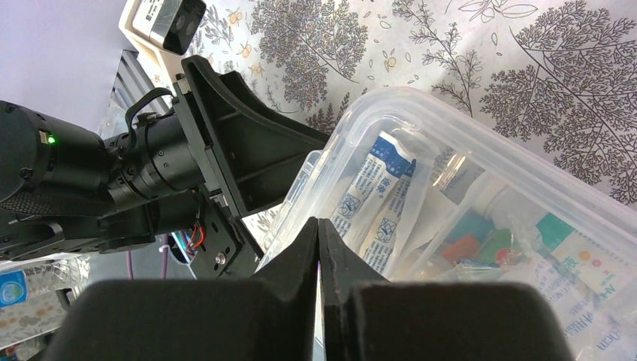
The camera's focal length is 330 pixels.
Query: Need depth of the spot at pixel (228,56) from the camera. Answer in inches. Return JSON.
Result: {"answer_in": 15}
Query: Need depth of the spot at pixel (182,235) from the camera. Answer in inches. Return JSON.
Result: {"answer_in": 18}
Query: Need depth of the spot at pixel (125,101) from the camera. Answer in inches. Return JSON.
Result: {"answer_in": 22}
Query: Need depth of the spot at pixel (119,70) from the camera. Answer in inches. Return JSON.
Result: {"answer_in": 22}
Query: Need depth of the spot at pixel (213,141) from the camera. Answer in inches. Return JSON.
Result: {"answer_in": 8}
